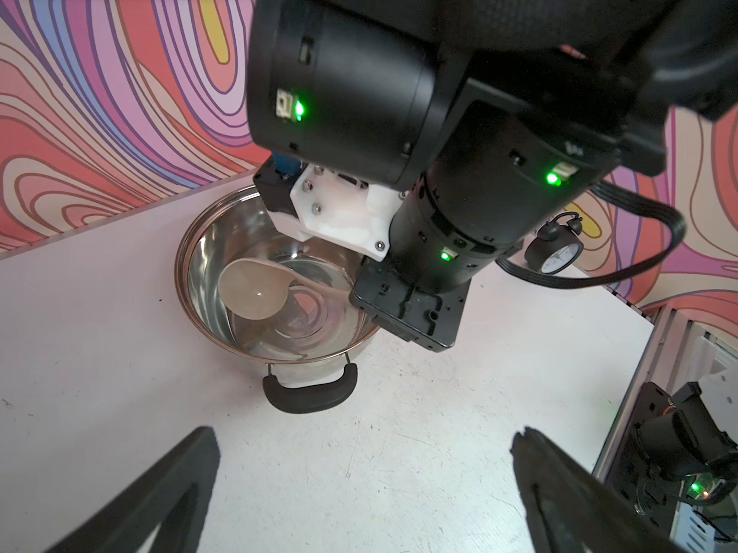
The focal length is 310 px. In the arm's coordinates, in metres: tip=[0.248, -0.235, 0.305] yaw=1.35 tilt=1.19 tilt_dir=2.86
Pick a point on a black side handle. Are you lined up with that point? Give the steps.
Black side handle: pixel (311, 398)
Where the gripper would land if it went straight down: (319, 525)
Error right in the image ≈ -0.022 m
Error up in the image ≈ 0.074 m
Image right, in the arm's axes = (cos(yaw), sin(yaw)) = (cos(1.35), sin(1.35)) = (0.219, 0.976)
Image up, in the arm's axes = (-sin(yaw), cos(yaw)) = (-0.976, 0.219)
Move = error right * image right + error up * image up = -0.022 * (0.219, 0.976) + 0.074 * (-0.976, 0.219) = (-0.077, -0.005) m
Target = tip + move = (0.248, -0.235) + (-0.077, -0.005) = (0.171, -0.240) m
Length of the move = sqrt((-0.077)^2 + (-0.005)^2) = 0.077 m
Lined up (within 0.02 m)? 0.077 >= 0.02, so no
